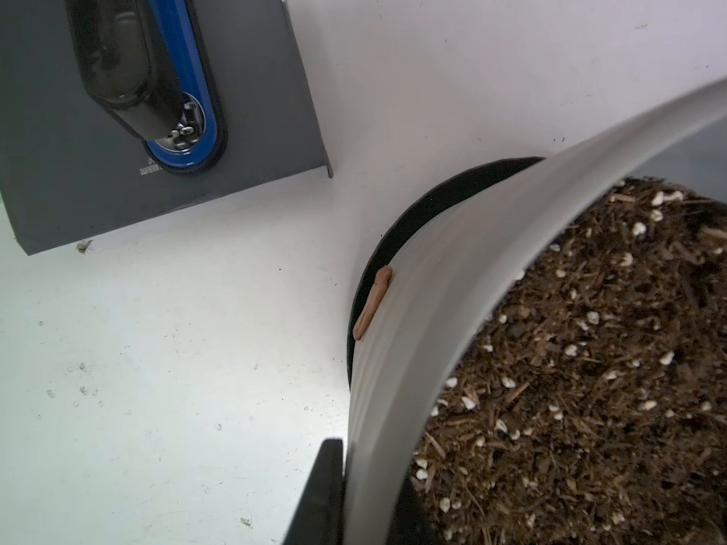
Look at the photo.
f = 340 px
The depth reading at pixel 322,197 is 22cm.
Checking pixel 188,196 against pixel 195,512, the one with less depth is pixel 188,196.
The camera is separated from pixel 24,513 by 23cm.
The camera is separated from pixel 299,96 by 18cm.
